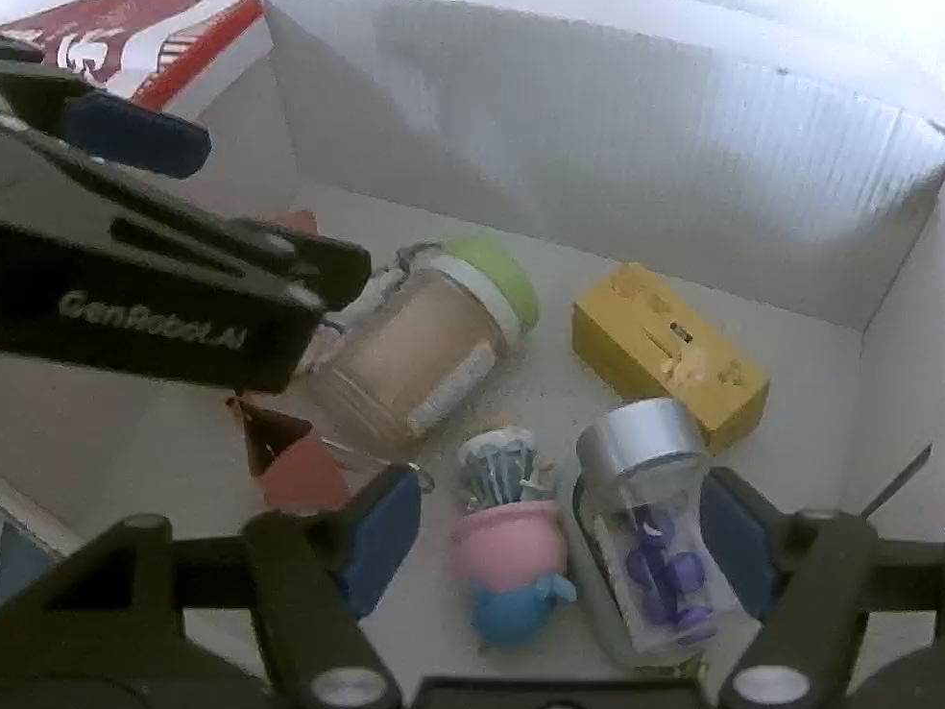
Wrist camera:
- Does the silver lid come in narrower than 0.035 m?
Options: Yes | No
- Yes
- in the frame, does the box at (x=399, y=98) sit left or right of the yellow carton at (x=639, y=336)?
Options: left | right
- left
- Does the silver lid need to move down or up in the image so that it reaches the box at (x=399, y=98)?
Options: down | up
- up
